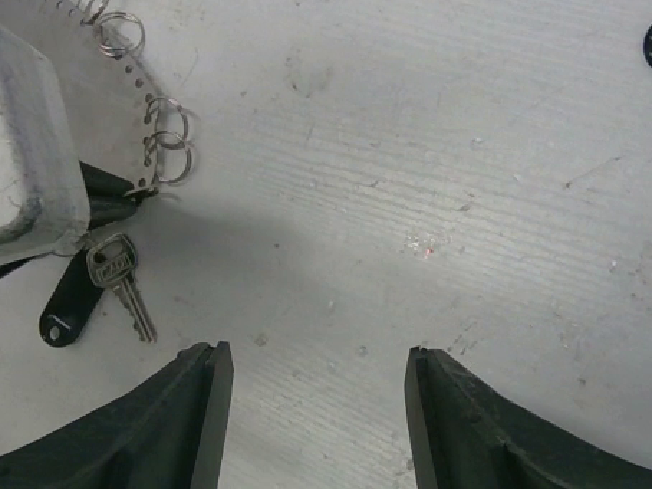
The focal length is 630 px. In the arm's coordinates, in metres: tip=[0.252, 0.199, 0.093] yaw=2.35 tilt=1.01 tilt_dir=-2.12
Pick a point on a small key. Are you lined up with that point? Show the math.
Small key: pixel (111, 256)
Where the gripper would land if lowered vertically: (409, 351)
Offset right in the picture ~ -0.137 m
Offset up in the picture ~ 0.043 m
Picture right, in the arm's axes = (cos(yaw), sin(yaw)) = (cos(2.35), sin(2.35)) = (-0.703, 0.711)
Picture up, in the arm's axes = (-sin(yaw), cos(yaw)) = (-0.711, -0.703)
Move = offset right * picture right + offset up * picture up = -0.137 * (-0.703, 0.711) + 0.043 * (-0.711, -0.703) = (0.066, -0.128) m
New position = tip + move = (0.252, 0.199) + (0.066, -0.128) = (0.318, 0.071) m
Length of the move = sqrt(0.066**2 + (-0.128)**2) = 0.144 m
Lined up (within 0.02 m)? 0.144 >= 0.02, so no
